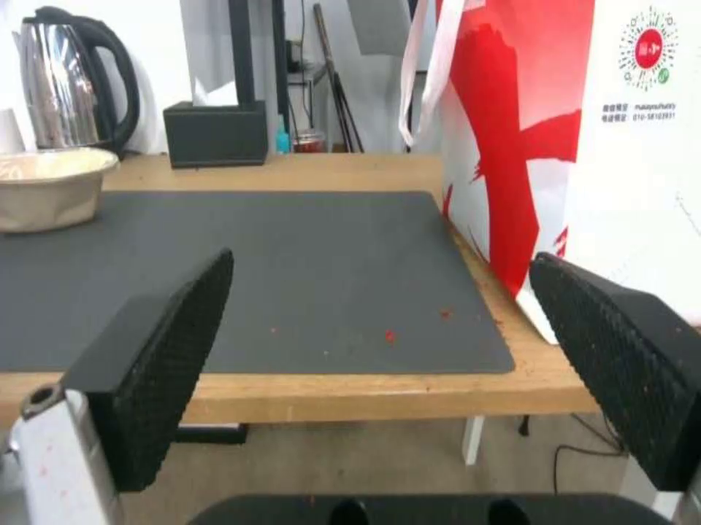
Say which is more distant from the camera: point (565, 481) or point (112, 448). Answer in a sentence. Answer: Comparing point (565, 481) with point (112, 448), the object at greater depth is point (565, 481).
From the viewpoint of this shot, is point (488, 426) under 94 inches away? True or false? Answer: True.
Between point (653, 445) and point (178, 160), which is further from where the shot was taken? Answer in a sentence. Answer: Measured from the camera, the farther of point (178, 160) and point (653, 445) is point (178, 160).
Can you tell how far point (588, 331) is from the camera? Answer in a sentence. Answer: Point (588, 331) lies at roughly 3.6 inches from the camera.
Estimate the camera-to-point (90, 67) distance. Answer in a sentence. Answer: The depth of point (90, 67) is 28.3 inches.
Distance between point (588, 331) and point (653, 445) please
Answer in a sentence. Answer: A straight line from point (588, 331) to point (653, 445) would be 0.9 inches long.
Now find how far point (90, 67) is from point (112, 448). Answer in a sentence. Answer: From point (112, 448) to point (90, 67) it is 34.7 inches.
